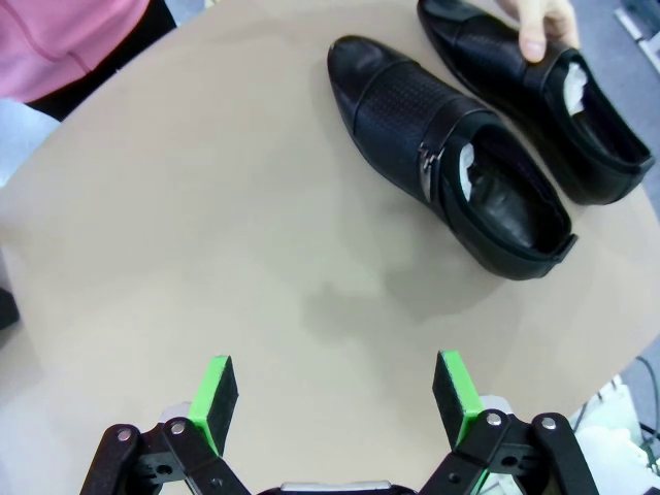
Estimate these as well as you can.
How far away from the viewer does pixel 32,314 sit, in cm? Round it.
36 centimetres or so.
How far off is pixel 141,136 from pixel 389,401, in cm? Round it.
I get 37 centimetres.
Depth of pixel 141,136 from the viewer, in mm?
The camera is 353 millimetres from pixel 141,136.
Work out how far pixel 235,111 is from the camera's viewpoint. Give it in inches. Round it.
About 14 inches.
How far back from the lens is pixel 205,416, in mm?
It's about 97 millimetres away.
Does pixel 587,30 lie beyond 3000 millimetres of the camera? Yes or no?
no
